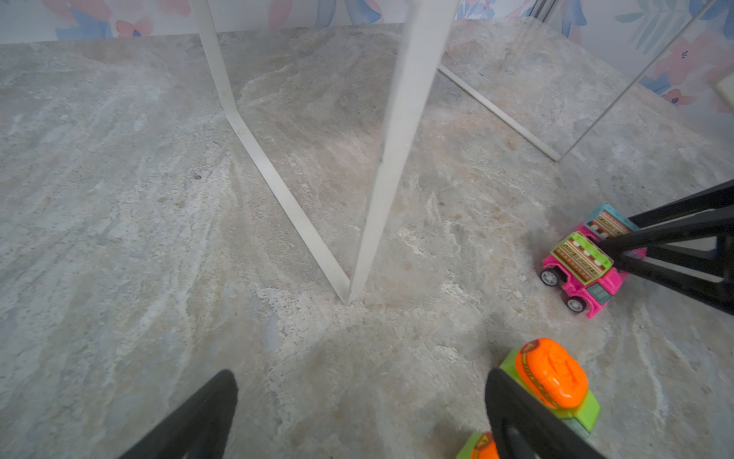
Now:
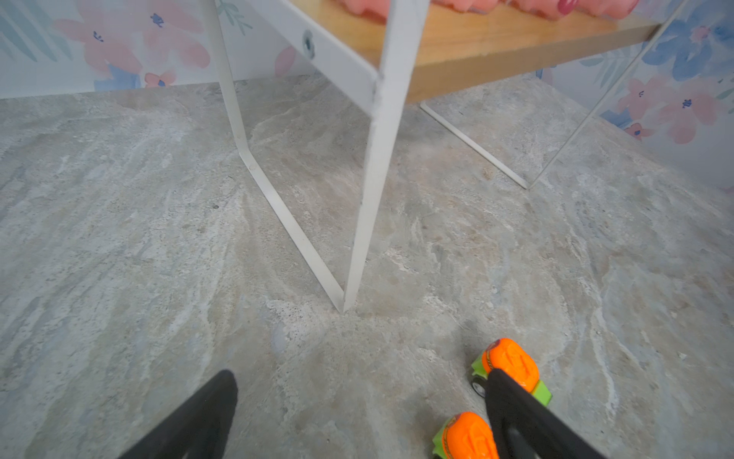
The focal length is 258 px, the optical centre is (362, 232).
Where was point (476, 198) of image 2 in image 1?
[500, 171]
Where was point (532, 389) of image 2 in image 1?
[580, 402]
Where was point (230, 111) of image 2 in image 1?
[211, 60]
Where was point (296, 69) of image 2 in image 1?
[293, 20]
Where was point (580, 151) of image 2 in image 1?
[615, 119]
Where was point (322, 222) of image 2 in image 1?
[323, 197]
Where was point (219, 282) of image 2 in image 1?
[200, 266]
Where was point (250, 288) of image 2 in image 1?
[238, 274]
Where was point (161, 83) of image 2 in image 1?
[136, 33]
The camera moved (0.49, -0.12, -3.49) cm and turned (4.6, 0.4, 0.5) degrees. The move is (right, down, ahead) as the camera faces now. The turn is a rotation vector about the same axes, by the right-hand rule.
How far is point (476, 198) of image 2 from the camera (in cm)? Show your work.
Match in image 1: (500, 171)
Lens distortion: small
Corrected for the turn = (500, 171) rotated by (-4.6, -0.4, -0.5) degrees = (495, 192)
Parallax in x = 495 - 476 = 19 px
Pixels from centre = 495 - 362 = 133 px
Depth = (focal length × move right - pixels from centre × move ahead) / parallax = (258 × 0.49 - 133 × (-3.49)) / 19 = (126.42 - (-464.17)) / 19 = 590.59 / 19 = 31.1 cm
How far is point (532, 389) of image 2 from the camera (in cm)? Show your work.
Match in image 1: (580, 402)
Lens distortion: small, but non-square pixels can throw off triangulation
Depth ≈ 15.8 cm
